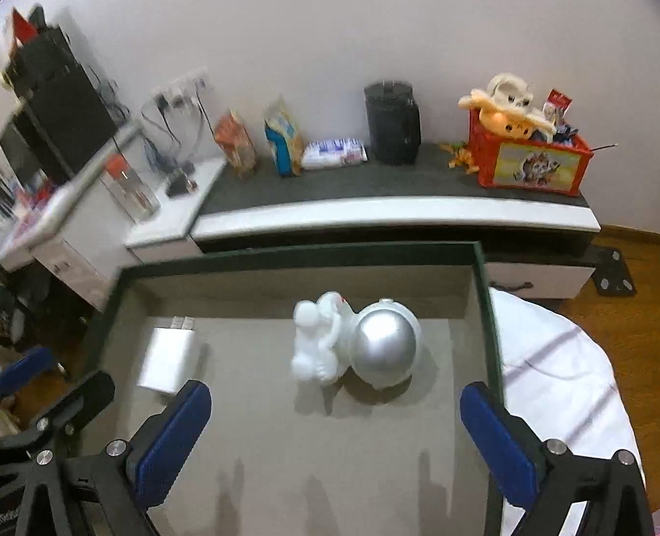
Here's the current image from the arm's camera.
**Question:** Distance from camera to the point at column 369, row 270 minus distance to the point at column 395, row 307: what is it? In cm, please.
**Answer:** 2.7 cm.

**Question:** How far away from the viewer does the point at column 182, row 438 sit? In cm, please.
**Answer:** 7.7 cm.

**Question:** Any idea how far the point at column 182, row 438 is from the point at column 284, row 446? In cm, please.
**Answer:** 10.0 cm.

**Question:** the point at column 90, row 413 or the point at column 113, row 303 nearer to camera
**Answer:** The point at column 90, row 413.

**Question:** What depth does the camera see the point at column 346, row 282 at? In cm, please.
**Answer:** 19.3 cm.

